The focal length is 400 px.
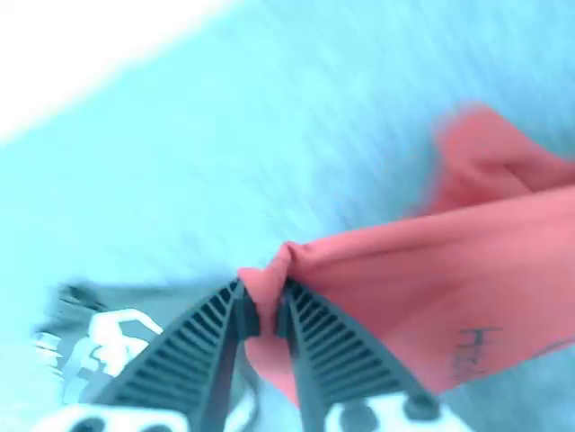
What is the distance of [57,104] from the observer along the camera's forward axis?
0.462 meters

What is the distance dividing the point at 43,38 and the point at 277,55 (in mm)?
289

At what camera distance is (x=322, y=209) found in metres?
0.348

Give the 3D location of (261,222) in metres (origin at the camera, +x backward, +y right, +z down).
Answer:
(-0.359, -0.021, 0.005)

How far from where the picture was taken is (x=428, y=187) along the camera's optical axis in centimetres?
33.1

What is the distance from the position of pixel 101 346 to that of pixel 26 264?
160 millimetres

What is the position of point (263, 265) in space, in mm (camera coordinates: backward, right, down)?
(-347, -19, 42)

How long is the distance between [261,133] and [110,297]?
0.675ft

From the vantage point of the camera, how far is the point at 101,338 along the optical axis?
0.320 m

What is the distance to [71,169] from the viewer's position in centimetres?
43.0

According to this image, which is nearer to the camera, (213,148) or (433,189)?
(433,189)

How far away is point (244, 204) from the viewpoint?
0.368 meters

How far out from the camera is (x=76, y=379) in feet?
1.106

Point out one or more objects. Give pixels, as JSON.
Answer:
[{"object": "dark shirt", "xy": [136, 301]}]

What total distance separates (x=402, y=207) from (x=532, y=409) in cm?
16.4

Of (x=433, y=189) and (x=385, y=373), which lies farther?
(x=433, y=189)

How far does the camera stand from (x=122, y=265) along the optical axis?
0.382 metres

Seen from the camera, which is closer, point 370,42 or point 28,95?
point 370,42
